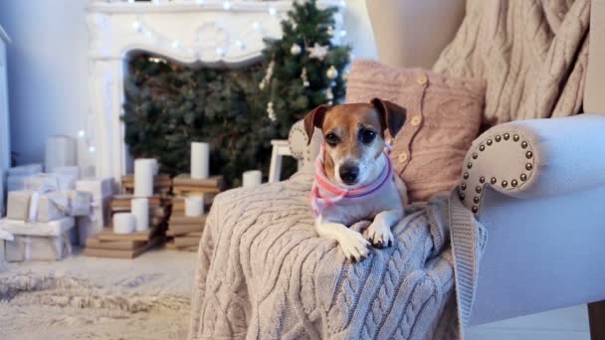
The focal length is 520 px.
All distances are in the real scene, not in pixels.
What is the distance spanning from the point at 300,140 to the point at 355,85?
0.26m

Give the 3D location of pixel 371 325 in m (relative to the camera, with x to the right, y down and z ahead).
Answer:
(0.12, 0.28, 0.93)

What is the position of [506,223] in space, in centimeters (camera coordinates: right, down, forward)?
(42, 11, 108)

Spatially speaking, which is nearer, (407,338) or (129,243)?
(407,338)

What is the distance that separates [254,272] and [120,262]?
142 centimetres

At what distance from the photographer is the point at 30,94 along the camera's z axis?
9.29 feet

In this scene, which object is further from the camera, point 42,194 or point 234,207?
point 42,194

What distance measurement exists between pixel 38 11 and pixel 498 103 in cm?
244

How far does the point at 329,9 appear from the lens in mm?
2389

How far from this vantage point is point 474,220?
1.01 meters

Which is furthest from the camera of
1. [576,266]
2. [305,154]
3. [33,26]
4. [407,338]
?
[33,26]

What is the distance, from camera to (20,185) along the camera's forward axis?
2469mm

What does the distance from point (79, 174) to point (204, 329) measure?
5.81 ft

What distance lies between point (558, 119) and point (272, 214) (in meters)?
0.65

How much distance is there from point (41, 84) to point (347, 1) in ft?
5.63

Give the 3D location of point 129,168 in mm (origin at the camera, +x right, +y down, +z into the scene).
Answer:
(-916, -8, 2752)

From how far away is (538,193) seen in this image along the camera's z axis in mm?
975

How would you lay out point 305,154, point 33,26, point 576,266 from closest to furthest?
point 576,266 → point 305,154 → point 33,26

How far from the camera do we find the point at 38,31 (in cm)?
278

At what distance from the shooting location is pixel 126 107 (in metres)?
2.68

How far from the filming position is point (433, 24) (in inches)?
72.5

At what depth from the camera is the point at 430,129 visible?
1442mm

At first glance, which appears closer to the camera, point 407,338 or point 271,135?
point 407,338
